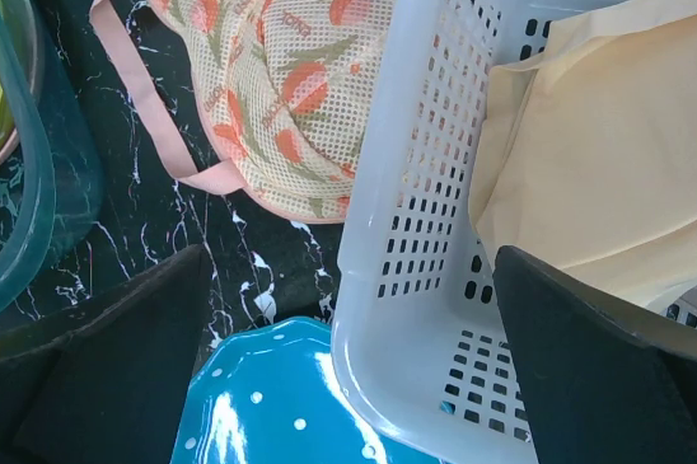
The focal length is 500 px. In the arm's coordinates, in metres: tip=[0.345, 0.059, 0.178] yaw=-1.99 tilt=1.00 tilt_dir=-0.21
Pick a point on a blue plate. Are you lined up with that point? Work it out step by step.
Blue plate: at (286, 417)
Where the gripper would land if lowered vertically: (408, 251)
Error right in the image: about -0.095 m
Error up in the image: about -0.106 m
Image right, in the arm's axes = (cos(yaw), sin(yaw)) = (cos(-1.99), sin(-1.99)) = (-0.407, -0.913)
Image up, in the arm's axes = (-sin(yaw), cos(yaw)) = (0.913, -0.407)
Move = error right * image right + error up * image up = -0.095 * (-0.407, -0.913) + (-0.106) * (0.913, -0.407) = (-0.058, 0.130) m
Target = tip + move = (0.345, 0.059) + (-0.058, 0.130) = (0.287, 0.189) m
Distance to move = sqrt((-0.058)^2 + 0.130^2) = 0.142 m
Lined up (within 0.02 m)? 0.142 >= 0.02, so no
